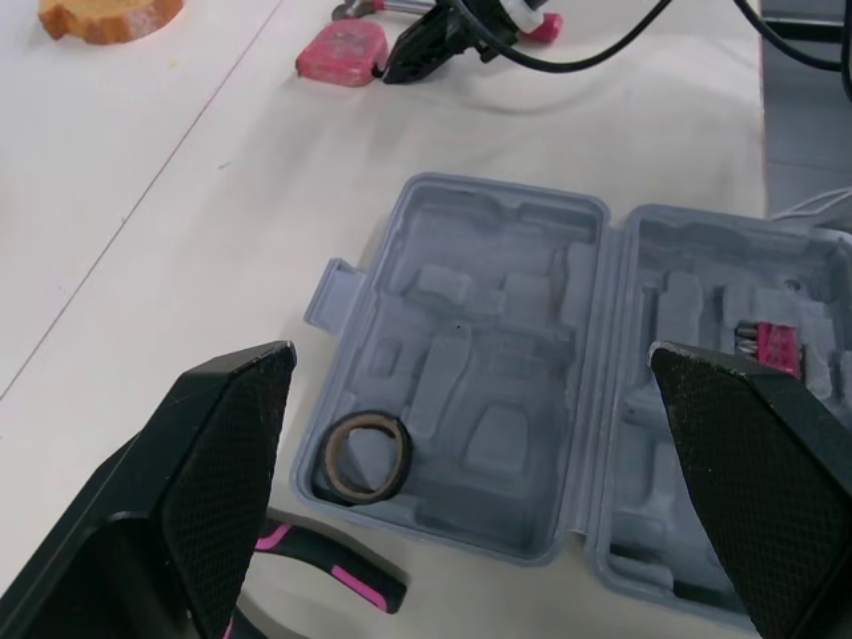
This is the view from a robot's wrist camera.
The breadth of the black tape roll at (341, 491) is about 4.3 centimeters.
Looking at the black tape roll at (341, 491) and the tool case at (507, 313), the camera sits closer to the black tape roll.
